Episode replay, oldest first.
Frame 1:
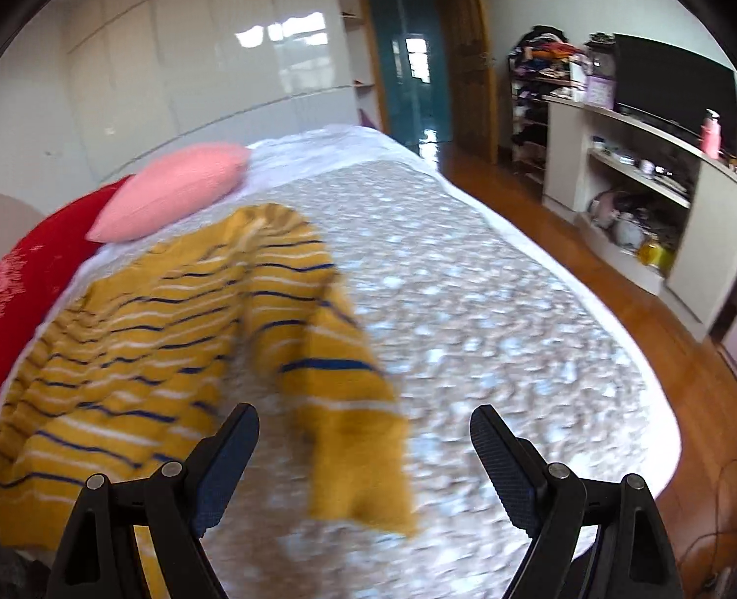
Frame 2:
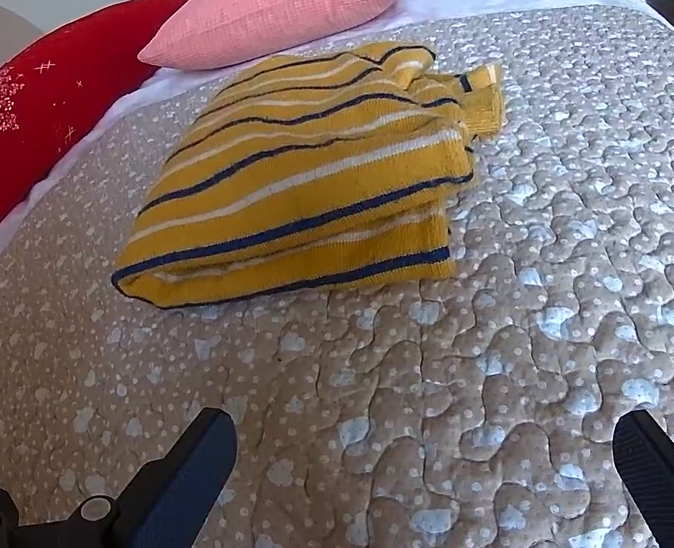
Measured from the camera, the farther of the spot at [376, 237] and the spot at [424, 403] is the spot at [376, 237].
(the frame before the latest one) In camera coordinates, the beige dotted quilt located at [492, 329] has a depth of 21.9 cm.
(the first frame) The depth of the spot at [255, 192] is 61.1 cm.
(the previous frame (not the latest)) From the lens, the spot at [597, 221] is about 114.2 cm away.
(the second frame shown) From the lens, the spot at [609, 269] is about 18.8 cm away.
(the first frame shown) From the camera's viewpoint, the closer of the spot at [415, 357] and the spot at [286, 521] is the spot at [286, 521].
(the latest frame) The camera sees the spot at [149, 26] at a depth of 87.2 cm.
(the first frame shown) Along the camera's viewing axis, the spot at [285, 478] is 15.3 cm out.
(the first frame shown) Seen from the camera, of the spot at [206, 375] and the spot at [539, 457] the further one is the spot at [206, 375].
